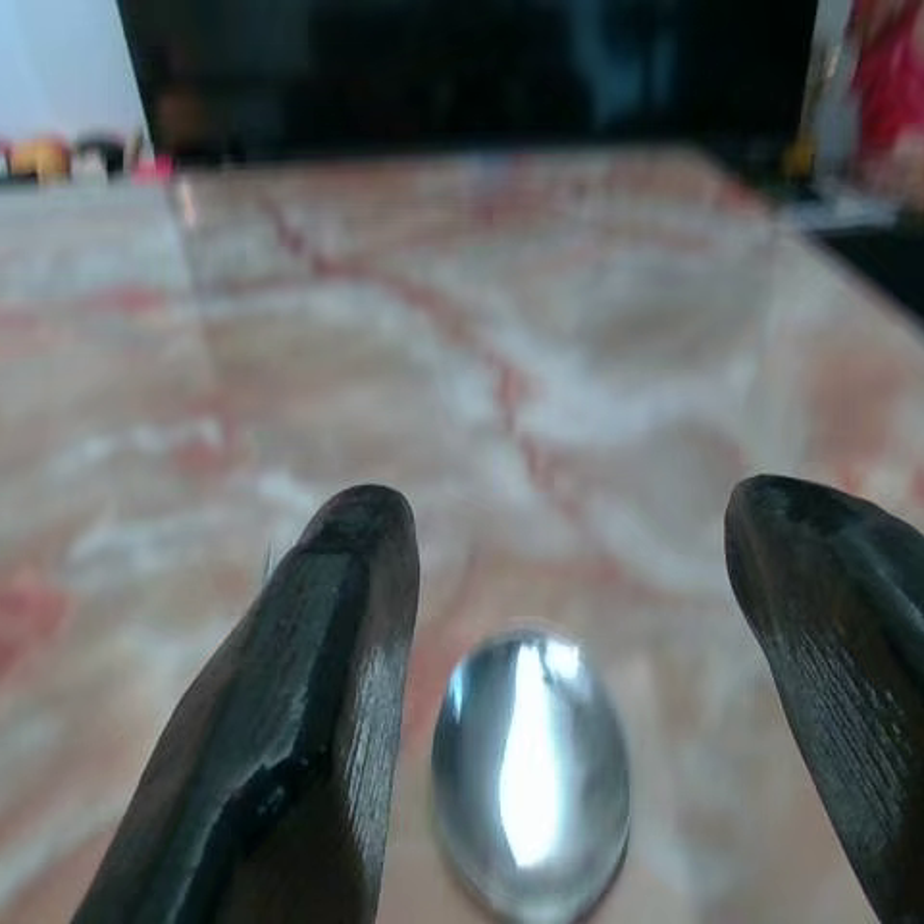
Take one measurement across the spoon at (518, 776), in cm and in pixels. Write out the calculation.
Actual size ≈ 3.8 cm
Edges: (434, 776), (628, 776)
Apparent size = 628 - 434 = 194 px
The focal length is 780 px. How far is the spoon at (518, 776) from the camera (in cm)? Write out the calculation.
Distance from the camera = focal length × actual size / apparent size = 780 × 3.8 / 194 = 15.3 cm
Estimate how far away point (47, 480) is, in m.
0.28
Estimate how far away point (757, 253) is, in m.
0.47
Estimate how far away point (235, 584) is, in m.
0.22
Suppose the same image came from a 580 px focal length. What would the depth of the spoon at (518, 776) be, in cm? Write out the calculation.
Distance from the camera = focal length × actual size / apparent size = 580 × 3.8 / 194 = 11.4 cm
